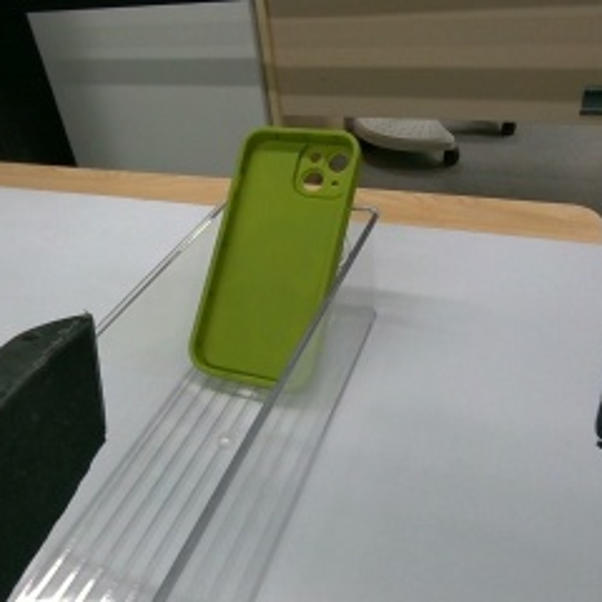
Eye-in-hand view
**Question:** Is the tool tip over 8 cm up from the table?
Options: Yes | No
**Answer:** Yes

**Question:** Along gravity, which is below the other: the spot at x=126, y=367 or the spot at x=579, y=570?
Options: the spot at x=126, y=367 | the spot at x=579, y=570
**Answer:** the spot at x=579, y=570

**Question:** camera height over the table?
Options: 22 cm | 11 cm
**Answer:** 22 cm

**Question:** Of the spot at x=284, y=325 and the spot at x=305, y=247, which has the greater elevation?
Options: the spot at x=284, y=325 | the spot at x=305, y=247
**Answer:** the spot at x=305, y=247

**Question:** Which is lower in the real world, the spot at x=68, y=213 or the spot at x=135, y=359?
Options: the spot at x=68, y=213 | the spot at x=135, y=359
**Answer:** the spot at x=68, y=213

